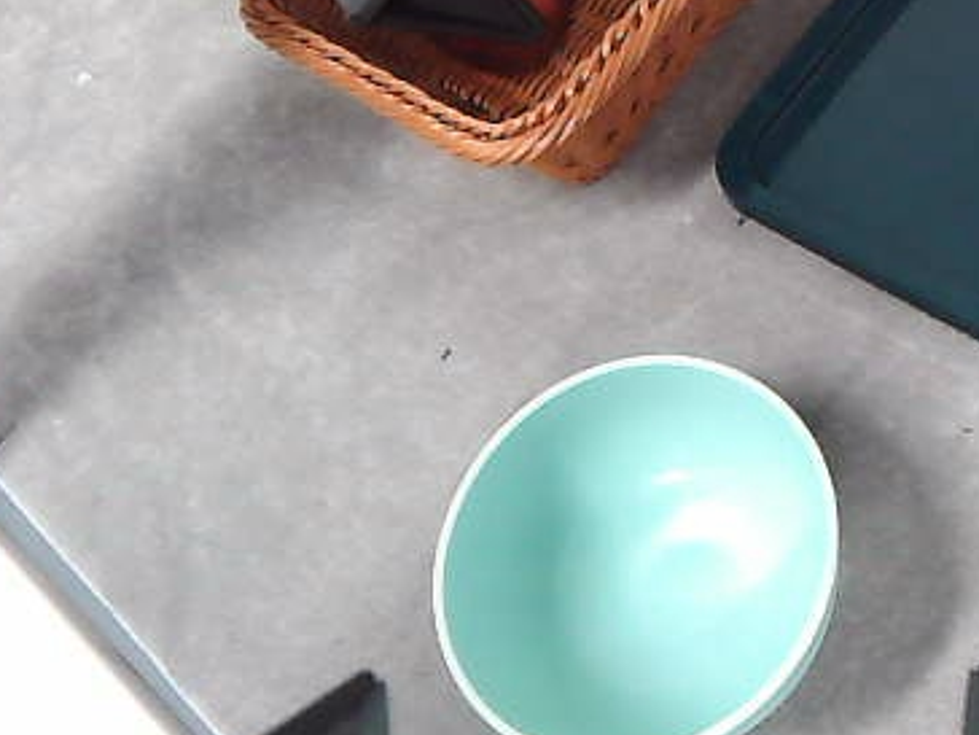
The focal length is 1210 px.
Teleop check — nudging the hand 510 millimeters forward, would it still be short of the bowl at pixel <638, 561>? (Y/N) N
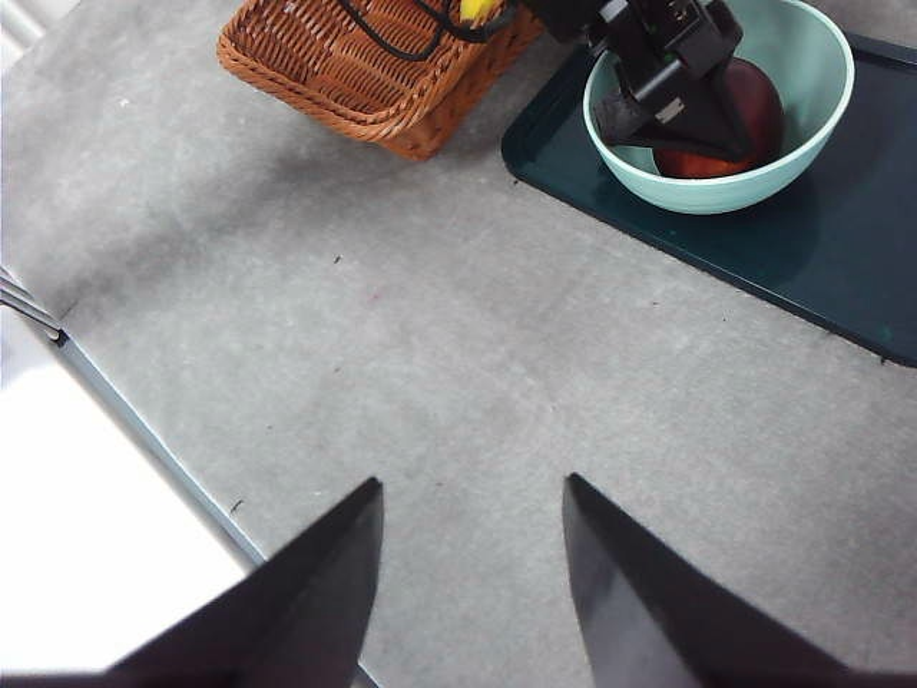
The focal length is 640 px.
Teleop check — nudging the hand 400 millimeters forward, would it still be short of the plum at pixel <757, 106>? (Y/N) N
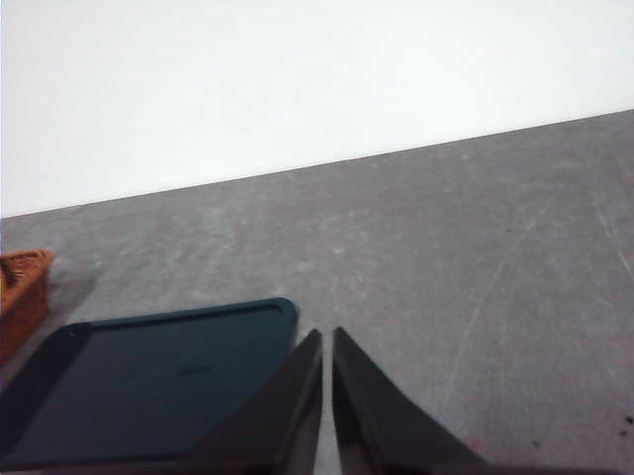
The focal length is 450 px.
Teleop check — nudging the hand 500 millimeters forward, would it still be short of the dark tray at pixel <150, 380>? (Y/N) N
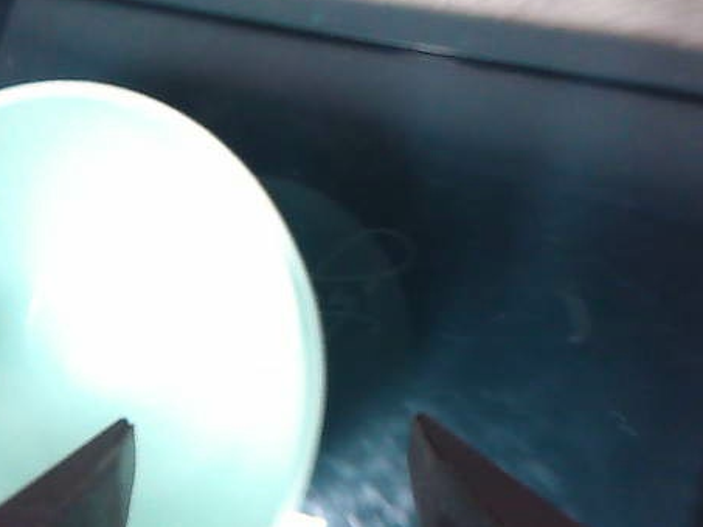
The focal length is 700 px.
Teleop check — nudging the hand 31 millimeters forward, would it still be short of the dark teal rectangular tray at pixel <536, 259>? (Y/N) Y
